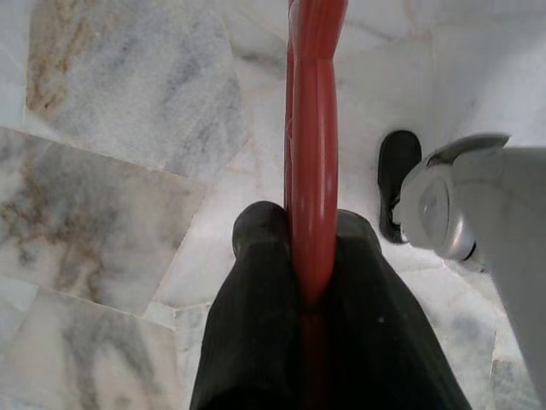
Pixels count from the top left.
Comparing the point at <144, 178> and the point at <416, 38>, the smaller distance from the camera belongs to the point at <416, 38>.
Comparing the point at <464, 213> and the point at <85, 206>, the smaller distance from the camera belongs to the point at <464, 213>.
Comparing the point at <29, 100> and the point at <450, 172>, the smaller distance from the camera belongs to the point at <450, 172>.
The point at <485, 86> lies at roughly 56.7 centimeters from the camera.
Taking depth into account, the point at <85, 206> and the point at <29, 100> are 22.1 centimeters apart.
